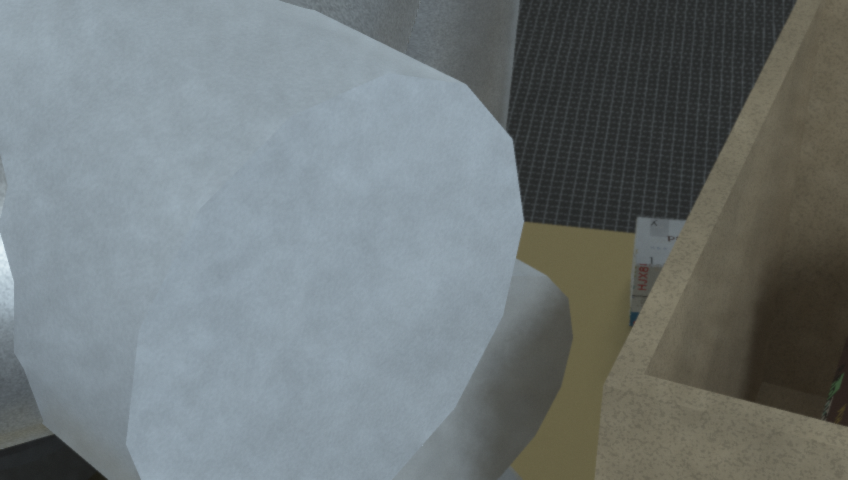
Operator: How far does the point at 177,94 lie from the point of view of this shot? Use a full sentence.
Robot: The point at 177,94 appears at a camera distance of 10.7 in.
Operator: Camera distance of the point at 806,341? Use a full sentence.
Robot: The camera depth at the point at 806,341 is 30.5 in.
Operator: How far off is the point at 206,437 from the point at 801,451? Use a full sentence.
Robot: Between the point at 801,451 and the point at 206,437, the distance is 8.5 in.
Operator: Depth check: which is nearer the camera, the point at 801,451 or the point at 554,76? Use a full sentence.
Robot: Of the point at 801,451 and the point at 554,76, the shallower in depth is the point at 801,451.
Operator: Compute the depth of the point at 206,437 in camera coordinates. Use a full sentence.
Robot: From where the picture was taken, the point at 206,437 is about 11.0 in away.
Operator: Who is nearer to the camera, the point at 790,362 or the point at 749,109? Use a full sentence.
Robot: Of the point at 790,362 and the point at 749,109, the one in front from the camera's view is the point at 749,109.
